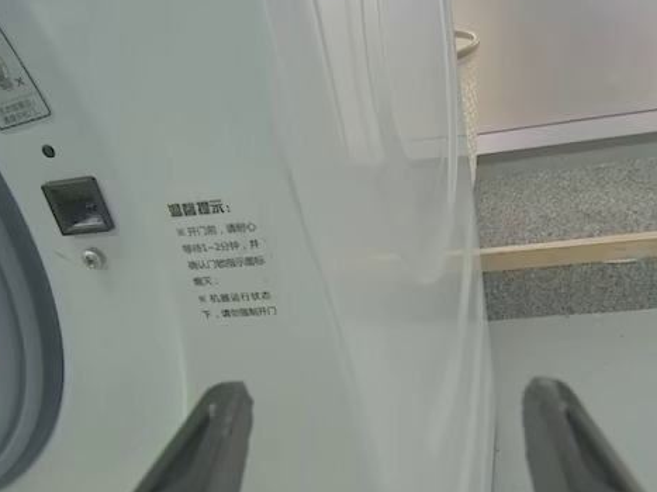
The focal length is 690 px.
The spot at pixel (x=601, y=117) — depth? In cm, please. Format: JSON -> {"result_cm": 113.6}
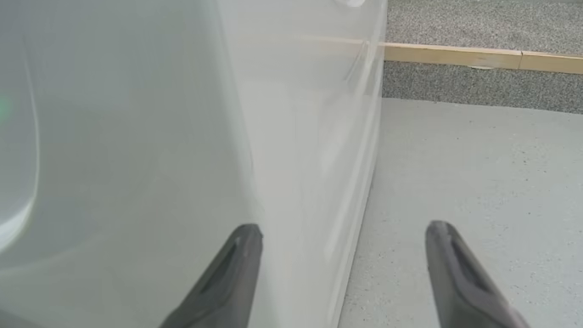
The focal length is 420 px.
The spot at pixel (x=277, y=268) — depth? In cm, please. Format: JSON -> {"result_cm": 21.1}
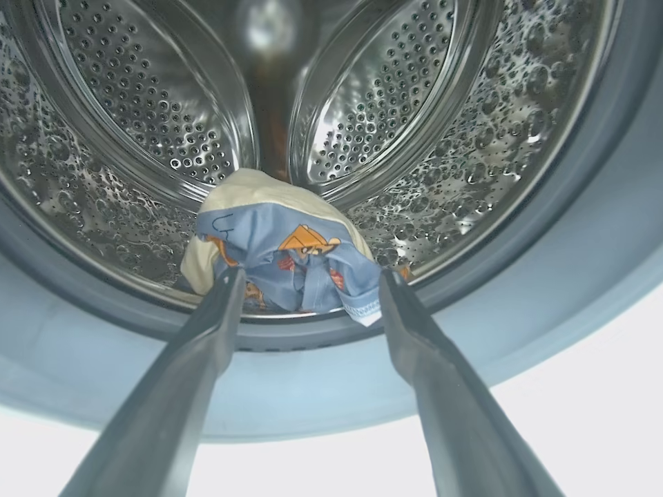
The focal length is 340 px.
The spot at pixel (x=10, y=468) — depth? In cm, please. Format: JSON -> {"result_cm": 19.5}
